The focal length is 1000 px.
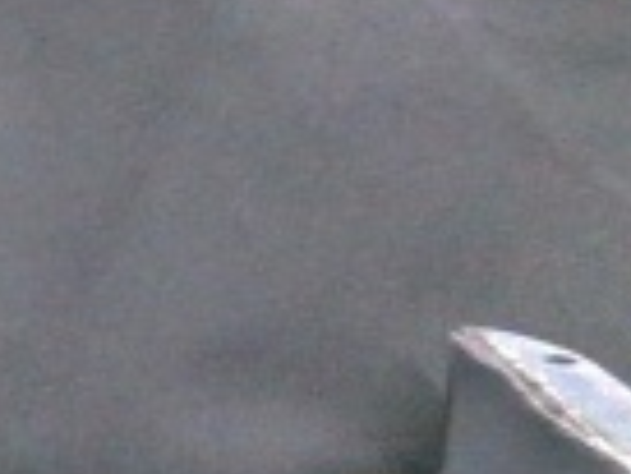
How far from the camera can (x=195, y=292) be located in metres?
0.138

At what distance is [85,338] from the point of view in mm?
133

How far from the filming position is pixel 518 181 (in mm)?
158

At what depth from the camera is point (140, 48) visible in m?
0.163

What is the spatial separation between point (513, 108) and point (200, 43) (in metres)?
0.049

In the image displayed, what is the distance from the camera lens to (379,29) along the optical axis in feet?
0.555

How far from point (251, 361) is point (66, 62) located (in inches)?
2.38

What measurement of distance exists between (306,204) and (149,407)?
38 millimetres

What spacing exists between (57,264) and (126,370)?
20 millimetres

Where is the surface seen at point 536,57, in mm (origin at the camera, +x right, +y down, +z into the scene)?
(33, -28, 174)

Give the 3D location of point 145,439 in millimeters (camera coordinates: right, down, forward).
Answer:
(-21, 26, 125)

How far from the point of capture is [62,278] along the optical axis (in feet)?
0.450

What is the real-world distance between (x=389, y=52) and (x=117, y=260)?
56mm

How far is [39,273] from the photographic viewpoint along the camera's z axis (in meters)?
0.137

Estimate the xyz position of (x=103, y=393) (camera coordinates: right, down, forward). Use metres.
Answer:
(-0.027, 0.020, 0.128)

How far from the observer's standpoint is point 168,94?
158 mm

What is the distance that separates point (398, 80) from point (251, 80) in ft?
0.073

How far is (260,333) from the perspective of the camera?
0.135m
